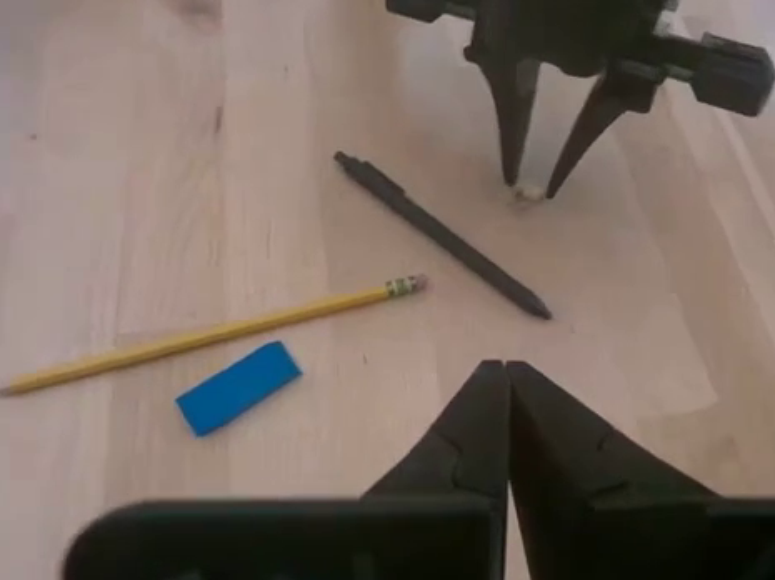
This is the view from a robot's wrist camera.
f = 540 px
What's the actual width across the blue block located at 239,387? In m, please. roughly 0.021 m
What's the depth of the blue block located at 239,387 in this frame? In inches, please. Depth: 9.2 in.
